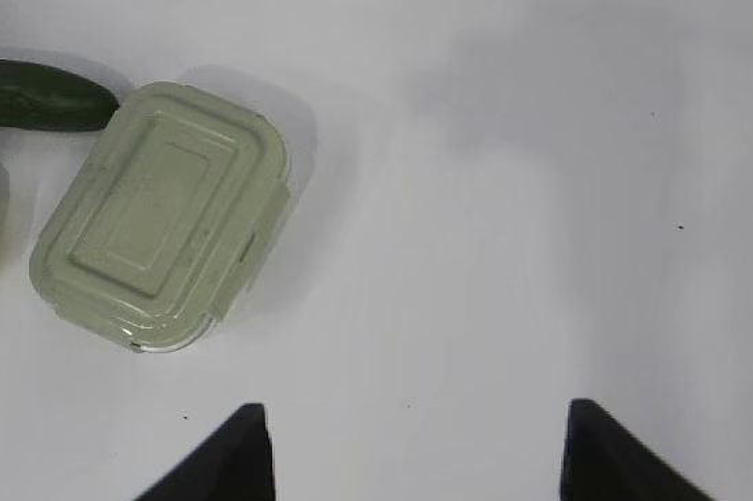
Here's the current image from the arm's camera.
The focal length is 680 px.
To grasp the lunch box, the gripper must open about 10.8cm.
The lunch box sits 36.4cm from the camera.
